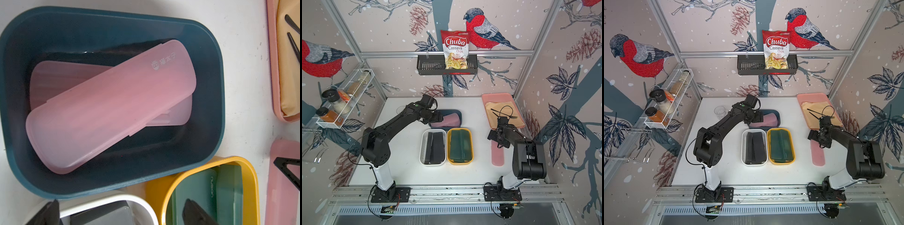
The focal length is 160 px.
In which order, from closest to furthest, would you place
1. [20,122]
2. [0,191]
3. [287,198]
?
[20,122] → [0,191] → [287,198]

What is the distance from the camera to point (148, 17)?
0.177 m

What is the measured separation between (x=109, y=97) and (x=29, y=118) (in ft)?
0.285

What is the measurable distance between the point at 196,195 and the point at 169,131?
91mm

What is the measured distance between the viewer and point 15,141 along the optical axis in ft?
0.382

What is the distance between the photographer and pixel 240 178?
0.222 metres

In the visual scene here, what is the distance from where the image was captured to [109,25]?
0.167 metres

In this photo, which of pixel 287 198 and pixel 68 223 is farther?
pixel 287 198

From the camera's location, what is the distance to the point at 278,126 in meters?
0.401

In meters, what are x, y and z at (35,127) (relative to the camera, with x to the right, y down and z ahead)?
(-0.118, 0.014, 0.141)

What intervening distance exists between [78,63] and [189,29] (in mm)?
142

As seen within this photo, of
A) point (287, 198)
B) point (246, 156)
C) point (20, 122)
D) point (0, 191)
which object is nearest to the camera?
point (20, 122)

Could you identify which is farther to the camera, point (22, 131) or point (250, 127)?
point (250, 127)

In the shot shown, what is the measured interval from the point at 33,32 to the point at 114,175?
159 mm

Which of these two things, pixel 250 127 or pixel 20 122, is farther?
pixel 250 127

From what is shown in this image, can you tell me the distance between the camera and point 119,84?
185 millimetres

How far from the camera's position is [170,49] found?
217mm

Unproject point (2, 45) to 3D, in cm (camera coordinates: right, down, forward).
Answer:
(-11.9, -5.1, 10.9)

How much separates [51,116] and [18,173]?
5.8cm

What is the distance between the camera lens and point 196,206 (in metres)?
0.090

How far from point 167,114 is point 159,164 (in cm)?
7.1

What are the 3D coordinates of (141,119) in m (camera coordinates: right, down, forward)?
(-0.012, 0.009, 0.200)

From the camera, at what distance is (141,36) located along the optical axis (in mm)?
198
